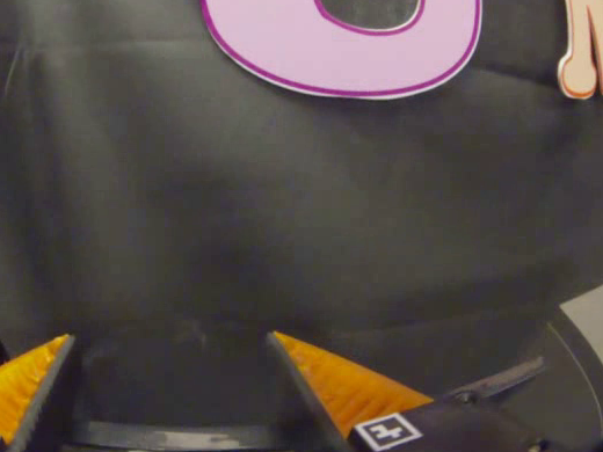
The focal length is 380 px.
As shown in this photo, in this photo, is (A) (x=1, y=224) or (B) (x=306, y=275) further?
(B) (x=306, y=275)

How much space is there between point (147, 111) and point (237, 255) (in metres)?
0.190

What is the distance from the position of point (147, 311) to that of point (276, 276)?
0.515 ft

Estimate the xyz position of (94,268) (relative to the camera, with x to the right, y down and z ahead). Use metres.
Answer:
(-0.213, 0.055, 0.354)

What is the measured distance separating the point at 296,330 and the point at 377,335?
11.8 centimetres

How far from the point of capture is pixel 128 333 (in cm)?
41.7

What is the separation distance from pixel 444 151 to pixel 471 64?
0.347 ft

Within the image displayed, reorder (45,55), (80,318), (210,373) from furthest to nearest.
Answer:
1. (210,373)
2. (80,318)
3. (45,55)

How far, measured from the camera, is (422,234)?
424 millimetres

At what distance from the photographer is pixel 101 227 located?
33.6cm

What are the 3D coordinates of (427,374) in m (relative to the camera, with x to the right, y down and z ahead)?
(0.233, 0.281, 0.575)

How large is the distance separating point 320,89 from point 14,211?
0.973ft

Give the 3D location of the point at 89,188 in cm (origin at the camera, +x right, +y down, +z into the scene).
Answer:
(-19.5, -3.9, 31.3)

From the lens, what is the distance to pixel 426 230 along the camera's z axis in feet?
1.383

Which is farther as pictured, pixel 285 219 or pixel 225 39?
pixel 285 219

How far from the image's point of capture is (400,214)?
40.5 cm

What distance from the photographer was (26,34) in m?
0.215

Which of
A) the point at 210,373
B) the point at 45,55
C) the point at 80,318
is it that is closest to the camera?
the point at 45,55

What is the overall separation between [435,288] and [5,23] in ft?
1.859

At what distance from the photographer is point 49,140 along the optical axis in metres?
0.272

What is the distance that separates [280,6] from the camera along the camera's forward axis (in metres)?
0.272

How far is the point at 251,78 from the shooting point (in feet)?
1.005

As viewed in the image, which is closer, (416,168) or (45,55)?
(45,55)
